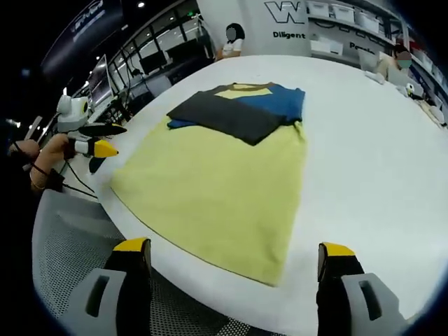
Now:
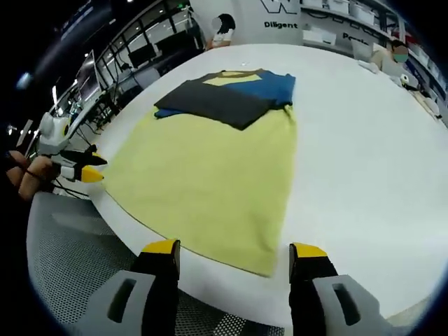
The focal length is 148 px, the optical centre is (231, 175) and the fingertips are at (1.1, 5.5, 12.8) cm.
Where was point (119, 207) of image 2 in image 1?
[130, 213]
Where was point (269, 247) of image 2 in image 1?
[276, 258]
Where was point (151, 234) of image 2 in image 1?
[162, 241]
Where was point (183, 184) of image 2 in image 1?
[195, 195]
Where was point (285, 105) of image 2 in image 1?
[295, 121]
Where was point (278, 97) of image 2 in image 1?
[288, 113]
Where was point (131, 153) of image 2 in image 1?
[143, 161]
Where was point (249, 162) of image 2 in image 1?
[260, 176]
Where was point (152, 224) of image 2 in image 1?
[163, 231]
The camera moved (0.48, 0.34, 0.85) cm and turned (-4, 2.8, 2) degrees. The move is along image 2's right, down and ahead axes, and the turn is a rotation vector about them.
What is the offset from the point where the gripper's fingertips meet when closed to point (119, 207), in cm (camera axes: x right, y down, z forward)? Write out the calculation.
Same point in image 1: (130, 213)
Lens distortion: too large to triangulate
Estimated depth: about 18.3 cm
Right of the camera: about -18.0 cm
Down from the camera: about 5.2 cm
From the fingertips = (right, down, depth) - fingertips = (-18.0, 5.2, 18.3) - (1.1, 5.5, 12.8) = (-19.1, -0.3, 5.5) cm
Would the fingertips close on that exact spot? no
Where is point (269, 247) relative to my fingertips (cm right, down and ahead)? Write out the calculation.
Same point in image 1: (276, 258)
Lens distortion: too large to triangulate
Estimated depth: about 12.1 cm
Right of the camera: about 3.4 cm
Down from the camera: about 6.6 cm
From the fingertips = (right, down, depth) - fingertips = (3.4, 6.6, 12.1) - (1.1, 5.5, 12.8) = (2.3, 1.1, -0.7) cm
Would the fingertips close on that exact spot? maybe
